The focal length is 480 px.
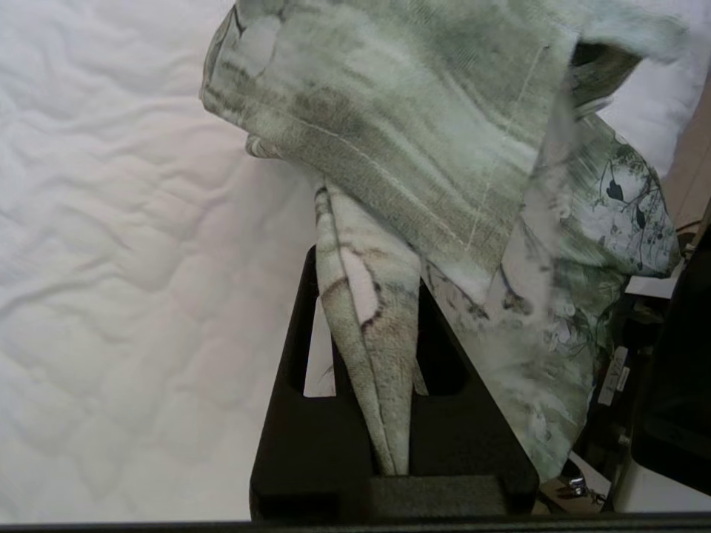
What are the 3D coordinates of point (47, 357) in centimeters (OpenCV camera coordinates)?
(-31.8, 9.4, 46.8)

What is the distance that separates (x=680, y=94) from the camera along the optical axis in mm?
533

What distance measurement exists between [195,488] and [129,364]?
140 millimetres

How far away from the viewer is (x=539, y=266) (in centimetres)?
49.9

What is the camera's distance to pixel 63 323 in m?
0.47

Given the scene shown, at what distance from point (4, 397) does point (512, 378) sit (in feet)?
1.68

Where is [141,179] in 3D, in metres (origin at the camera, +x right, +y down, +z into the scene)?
(-0.230, -0.094, 0.503)

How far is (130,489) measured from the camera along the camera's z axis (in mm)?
451

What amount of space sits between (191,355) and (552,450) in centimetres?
37.0

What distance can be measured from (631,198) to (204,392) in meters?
0.48

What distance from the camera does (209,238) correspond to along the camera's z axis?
1.621ft

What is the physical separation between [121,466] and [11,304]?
8.14 inches

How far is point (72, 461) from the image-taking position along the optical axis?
0.45 meters

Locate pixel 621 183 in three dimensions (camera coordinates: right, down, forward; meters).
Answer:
(0.273, -0.085, 0.521)

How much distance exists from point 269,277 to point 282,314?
4.0 cm

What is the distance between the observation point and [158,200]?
50.0 cm

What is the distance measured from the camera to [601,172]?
517mm

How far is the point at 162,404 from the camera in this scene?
46.6 centimetres
